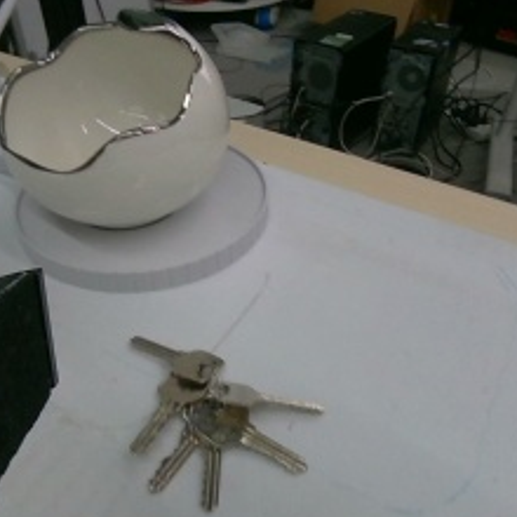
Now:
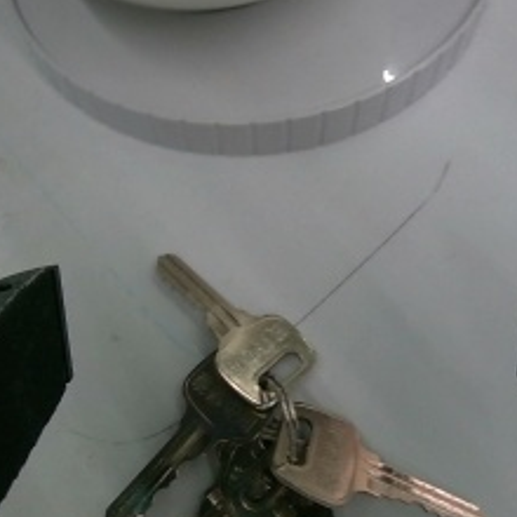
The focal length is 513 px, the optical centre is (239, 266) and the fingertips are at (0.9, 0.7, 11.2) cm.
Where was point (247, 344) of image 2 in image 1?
[188, 361]
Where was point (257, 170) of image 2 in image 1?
[173, 293]
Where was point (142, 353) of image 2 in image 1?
[130, 383]
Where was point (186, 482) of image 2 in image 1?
[170, 433]
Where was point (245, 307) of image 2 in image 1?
[182, 349]
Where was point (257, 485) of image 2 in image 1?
[208, 419]
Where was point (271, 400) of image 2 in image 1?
[206, 378]
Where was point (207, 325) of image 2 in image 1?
[164, 362]
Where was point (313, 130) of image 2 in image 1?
[198, 268]
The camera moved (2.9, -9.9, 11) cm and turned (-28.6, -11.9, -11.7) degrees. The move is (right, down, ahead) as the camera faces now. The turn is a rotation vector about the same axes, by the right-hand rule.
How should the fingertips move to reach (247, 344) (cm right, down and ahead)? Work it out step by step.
Same point in image 1: (188, 361)
Lens distortion: small
Without the rotation = (188, 361) rotated by (28.6, 11.9, 11.7) degrees = (305, 98)
Disparity in y = 98 - 344 = -246 px
Pixels from centre = 98 - 266 = -168 px
Depth = (focal length * move down - pixels from centre * move ahead) / disparity = (513 * (-9.9) - (-168) * 11) / (-246) = (-5078.7 - (-1848)) / (-246) = -3230.7 / (-246) = 13.1 cm
Right of the camera = (x - centre x) * depth / focal length = (247 - 239) * 13.1 / 513 = 0.2 cm
Down from the camera = (y - centre y) * depth / focal length = (344 - 266) * 13.1 / 513 = 2.0 cm
From the fingertips = (right, down, depth) - fingertips = (0.2, 2.0, 13.1) - (0.9, 0.7, 11.2) = (-0.7, 1.3, 1.9) cm
Between the fingers? no
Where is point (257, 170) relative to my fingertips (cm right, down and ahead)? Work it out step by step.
Same point in image 1: (173, 293)
Lens distortion: small
Without the rotation = (173, 293) rotated by (28.6, 11.9, 11.7) degrees = (304, 17)
Disparity in y = 17 - 170 = -153 px
Pixels from centre = 17 - 266 = -249 px
Depth = (focal length * move down - pixels from centre * move ahead) / disparity = (513 * (-9.9) - (-249) * 11) / (-153) = (-5078.7 - (-2739)) / (-153) = -2339.7 / (-153) = 15.3 cm
Right of the camera = (x - centre x) * depth / focal length = (257 - 239) * 15.3 / 513 = 0.5 cm
Down from the camera = (y - centre y) * depth / focal length = (170 - 266) * 15.3 / 513 = -2.9 cm
From the fingertips = (right, down, depth) - fingertips = (0.5, -2.9, 15.3) - (0.9, 0.7, 11.2) = (-0.4, -3.6, 4.1) cm
Between the fingers? no
